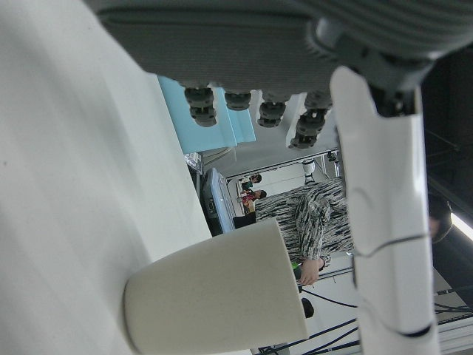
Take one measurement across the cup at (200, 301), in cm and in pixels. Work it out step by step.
Real size ~ 9.9 cm
Edge pixels: (125, 322), (294, 276)
Apparent size = sqrt((294 - 125)**2 + (322 - 276)**2) = 175 px
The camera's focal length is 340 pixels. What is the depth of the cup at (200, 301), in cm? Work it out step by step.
Distance from the camera = focal length * real size / apparent size = 340 * 9.9 / 175 = 19.2 cm
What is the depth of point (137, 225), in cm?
25.5
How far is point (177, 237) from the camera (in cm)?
36.3
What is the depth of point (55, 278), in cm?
14.4
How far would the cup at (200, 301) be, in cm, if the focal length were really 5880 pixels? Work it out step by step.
Distance from the camera = focal length * real size / apparent size = 5880 * 9.9 / 175 = 332.6 cm
